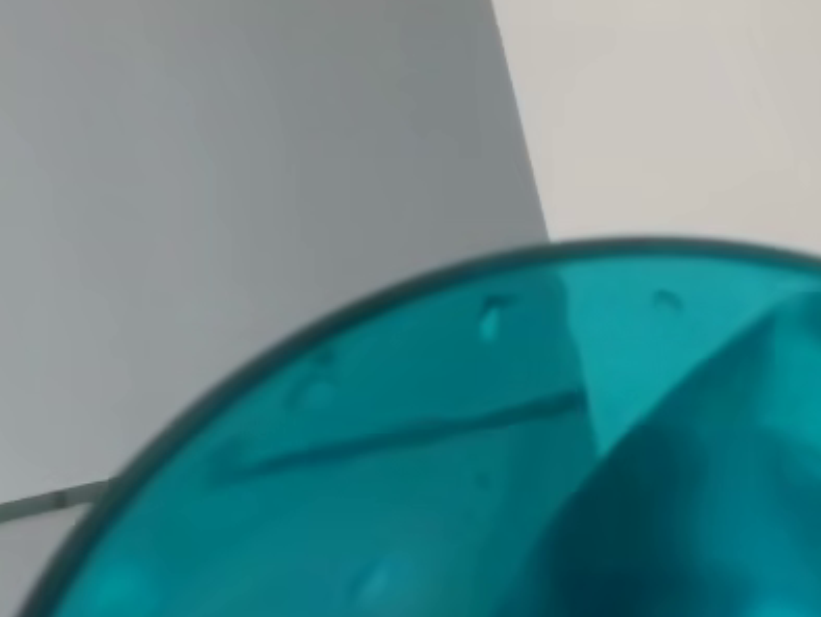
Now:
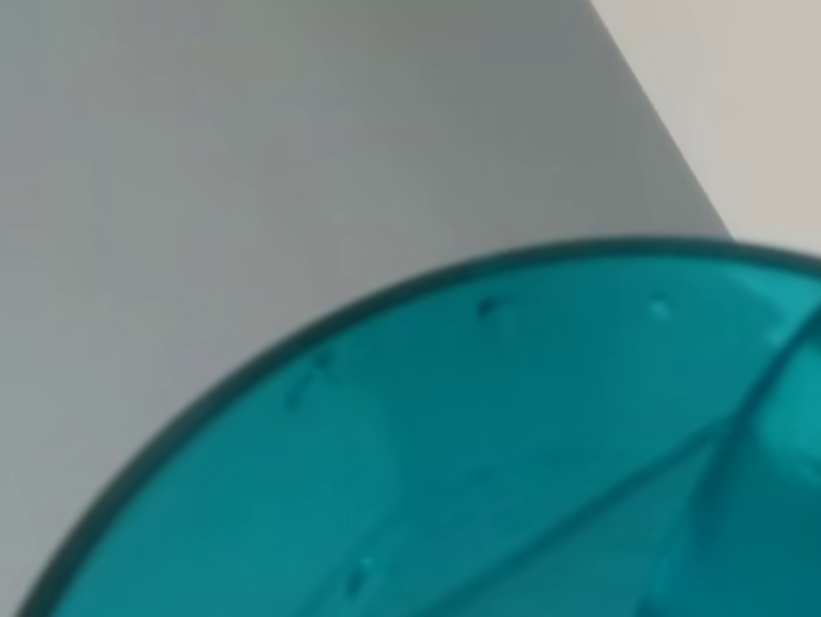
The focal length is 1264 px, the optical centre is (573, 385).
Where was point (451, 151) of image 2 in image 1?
[277, 28]
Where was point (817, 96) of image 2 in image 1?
[670, 79]
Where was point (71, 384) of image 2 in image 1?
out of view
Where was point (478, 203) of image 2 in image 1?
[288, 91]
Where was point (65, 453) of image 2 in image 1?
out of view
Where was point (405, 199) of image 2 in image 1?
[213, 57]
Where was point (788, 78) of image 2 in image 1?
[648, 52]
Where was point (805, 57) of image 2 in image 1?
[671, 36]
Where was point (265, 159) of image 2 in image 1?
out of view
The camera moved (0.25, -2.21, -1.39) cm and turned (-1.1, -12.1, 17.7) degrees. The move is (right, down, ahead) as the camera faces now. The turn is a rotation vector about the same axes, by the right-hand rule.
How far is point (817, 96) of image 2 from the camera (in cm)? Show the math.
Same point in image 1: (670, 79)
Lens distortion: small
Without the rotation = (670, 79) rotated by (1.1, 12.1, -17.7) degrees = (837, -14)
Parallax in y = -14 - 96 = -110 px
Pixels from centre = -14 - 385 = -399 px
Depth = (focal length * move down - pixels from centre * move ahead) / parallax = (1264 * (-2.21) - (-399) * (-1.39)) / (-110) = (-2793.44 - 554.61) / (-110) = -3348.05 / (-110) = 30.4 cm
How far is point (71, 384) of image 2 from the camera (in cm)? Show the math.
Same point in image 1: out of view, so can't triangulate
Estimated depth: about 39.8 cm
